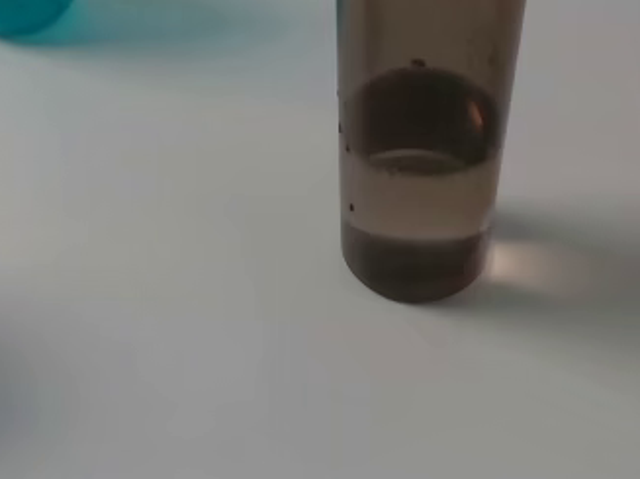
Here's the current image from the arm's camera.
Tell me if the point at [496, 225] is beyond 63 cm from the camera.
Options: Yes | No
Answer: No
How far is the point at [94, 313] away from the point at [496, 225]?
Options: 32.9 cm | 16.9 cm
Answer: 16.9 cm
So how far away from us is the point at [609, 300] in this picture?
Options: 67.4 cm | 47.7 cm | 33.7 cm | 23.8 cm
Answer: 47.7 cm
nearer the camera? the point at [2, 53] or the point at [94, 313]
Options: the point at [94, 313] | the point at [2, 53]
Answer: the point at [94, 313]
